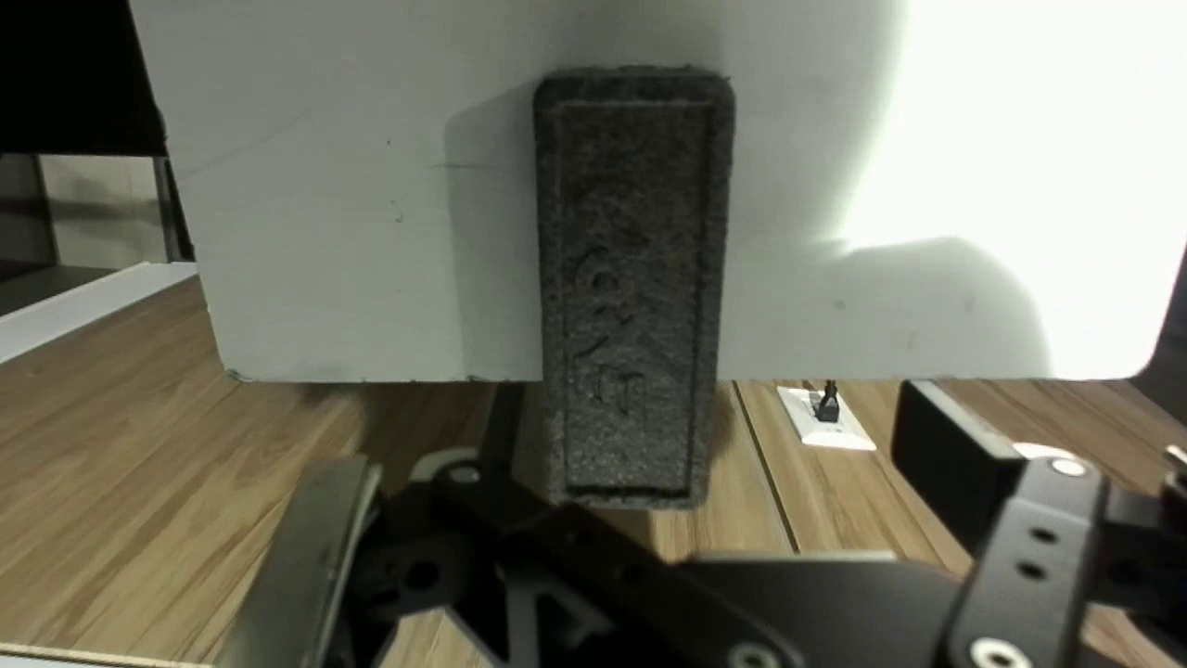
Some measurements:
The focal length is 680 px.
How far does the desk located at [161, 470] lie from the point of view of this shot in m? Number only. 0.635
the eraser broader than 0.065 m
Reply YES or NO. NO
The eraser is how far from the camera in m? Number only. 0.169
